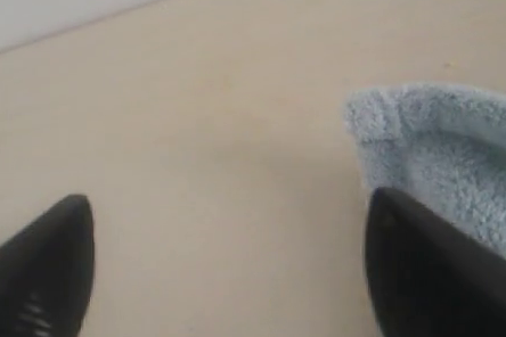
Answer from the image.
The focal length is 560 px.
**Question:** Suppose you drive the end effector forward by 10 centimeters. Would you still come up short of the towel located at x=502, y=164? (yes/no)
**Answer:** no

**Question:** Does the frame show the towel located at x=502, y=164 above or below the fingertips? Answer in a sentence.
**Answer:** The towel located at x=502, y=164 appears above the fingertips in the frame.

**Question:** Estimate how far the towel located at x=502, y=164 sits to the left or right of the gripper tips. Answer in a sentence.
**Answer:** With respect to the gripper tips, the lateral displacement of the towel located at x=502, y=164 is 95 millimeters to the right.

